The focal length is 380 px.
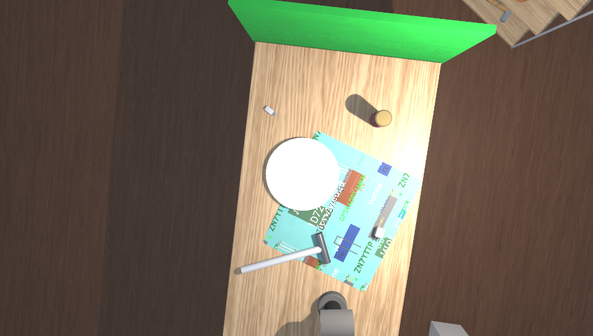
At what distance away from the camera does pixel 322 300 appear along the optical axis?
1.332m

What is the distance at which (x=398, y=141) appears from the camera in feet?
4.281

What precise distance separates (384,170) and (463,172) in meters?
0.866

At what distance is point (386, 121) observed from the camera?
3.837 feet

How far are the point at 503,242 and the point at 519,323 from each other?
45.3 centimetres

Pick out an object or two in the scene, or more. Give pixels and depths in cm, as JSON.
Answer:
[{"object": "plate", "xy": [302, 173], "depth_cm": 132.8}, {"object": "can", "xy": [380, 118], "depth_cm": 117.0}, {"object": "hammer", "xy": [293, 256], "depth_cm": 133.4}]

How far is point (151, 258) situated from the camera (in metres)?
2.103

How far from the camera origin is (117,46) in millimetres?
2010

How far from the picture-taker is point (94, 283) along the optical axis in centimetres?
213.4

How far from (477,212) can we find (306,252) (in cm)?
113.3

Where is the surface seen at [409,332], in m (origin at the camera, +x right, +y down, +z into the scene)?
(0.618, 0.898, 2.062)

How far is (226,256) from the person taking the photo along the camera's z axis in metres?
2.079

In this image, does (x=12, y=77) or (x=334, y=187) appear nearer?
(x=334, y=187)

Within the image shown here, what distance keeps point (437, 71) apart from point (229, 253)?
4.632 ft

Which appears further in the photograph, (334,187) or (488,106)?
(488,106)

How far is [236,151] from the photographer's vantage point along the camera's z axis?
6.646ft

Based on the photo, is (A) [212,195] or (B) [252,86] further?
(A) [212,195]

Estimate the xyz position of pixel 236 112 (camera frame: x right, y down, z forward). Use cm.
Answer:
(-32.2, -29.6, 200.7)
